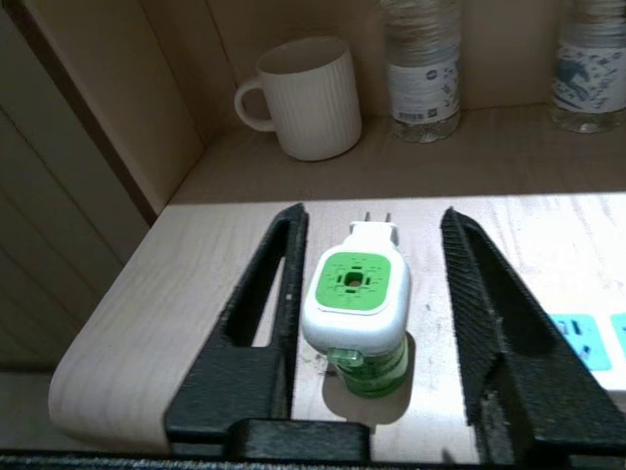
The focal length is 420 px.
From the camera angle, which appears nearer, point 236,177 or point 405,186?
point 405,186

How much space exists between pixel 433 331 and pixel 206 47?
376 millimetres

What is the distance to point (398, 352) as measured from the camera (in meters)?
0.23

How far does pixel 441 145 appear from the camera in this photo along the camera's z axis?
41.5cm

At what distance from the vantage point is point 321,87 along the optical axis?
0.39 m

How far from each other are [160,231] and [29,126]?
33.8 cm

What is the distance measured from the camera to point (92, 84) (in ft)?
1.14

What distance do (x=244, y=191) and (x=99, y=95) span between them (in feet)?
0.49

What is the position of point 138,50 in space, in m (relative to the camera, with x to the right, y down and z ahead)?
(-0.163, -0.173, 0.403)

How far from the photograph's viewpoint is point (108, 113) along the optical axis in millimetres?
365

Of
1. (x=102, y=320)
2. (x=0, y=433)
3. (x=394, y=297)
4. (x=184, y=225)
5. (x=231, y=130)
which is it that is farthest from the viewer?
(x=0, y=433)

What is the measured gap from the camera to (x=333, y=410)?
0.821 ft

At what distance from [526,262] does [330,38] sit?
285 millimetres

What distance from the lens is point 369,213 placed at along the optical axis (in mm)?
366

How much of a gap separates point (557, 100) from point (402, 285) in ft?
0.97

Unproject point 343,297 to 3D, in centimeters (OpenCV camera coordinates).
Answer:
(1.5, 3.0, 19.8)

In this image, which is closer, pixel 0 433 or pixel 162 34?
pixel 162 34

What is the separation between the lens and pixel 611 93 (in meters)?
0.34

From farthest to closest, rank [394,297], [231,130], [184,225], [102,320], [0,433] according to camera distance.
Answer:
[0,433]
[231,130]
[184,225]
[102,320]
[394,297]

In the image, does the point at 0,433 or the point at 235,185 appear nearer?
the point at 235,185

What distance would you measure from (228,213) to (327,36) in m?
0.21

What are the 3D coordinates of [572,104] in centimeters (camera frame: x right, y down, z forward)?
(23.6, -11.8, 36.5)

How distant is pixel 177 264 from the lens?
374mm
